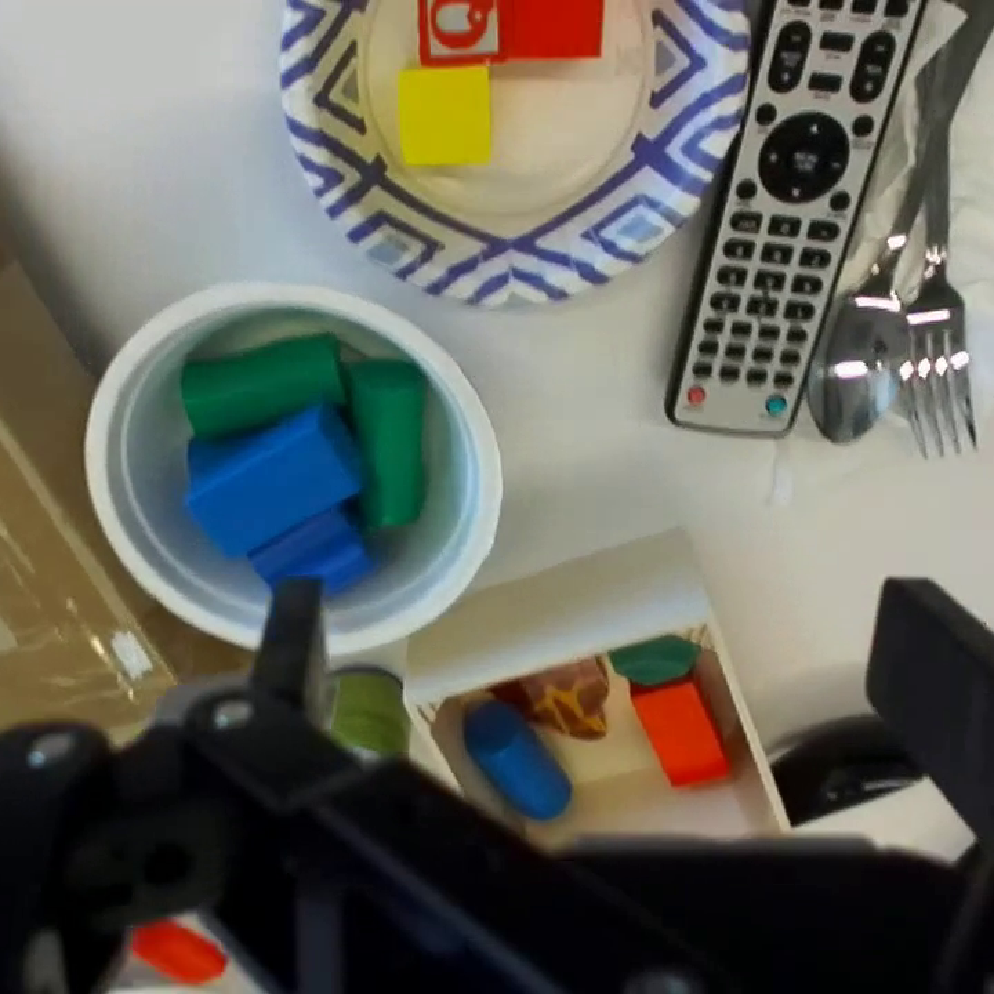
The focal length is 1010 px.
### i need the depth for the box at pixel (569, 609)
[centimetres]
Around 41.1 cm.

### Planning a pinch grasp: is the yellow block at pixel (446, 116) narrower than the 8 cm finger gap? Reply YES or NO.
YES

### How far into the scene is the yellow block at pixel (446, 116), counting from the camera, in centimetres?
Estimated at 34.3 cm.

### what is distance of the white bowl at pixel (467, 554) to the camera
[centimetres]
Somewhere near 36.7 cm.

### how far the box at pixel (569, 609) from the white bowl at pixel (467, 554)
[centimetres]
Approximately 6.8 cm.

